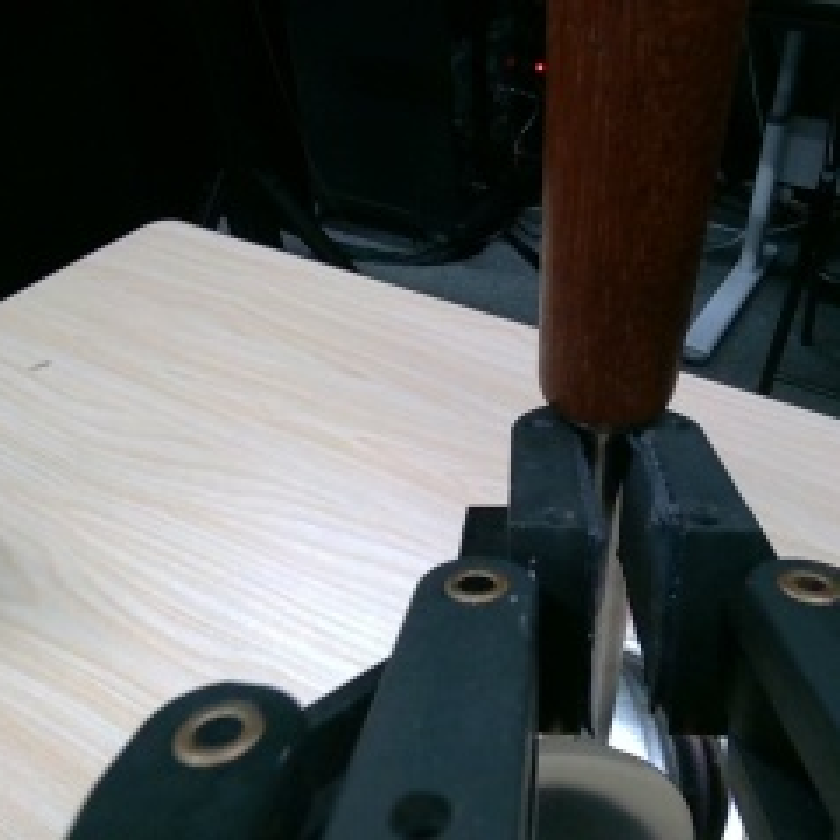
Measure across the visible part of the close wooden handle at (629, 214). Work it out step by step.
Actual span ~ 1.8 cm
Opposite edges: (542, 212), (706, 216)
Apparent span = sqrt((706 - 542)**2 + (216 - 212)**2) = 164 px
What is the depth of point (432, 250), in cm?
199.3
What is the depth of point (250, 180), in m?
1.675
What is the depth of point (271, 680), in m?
0.388
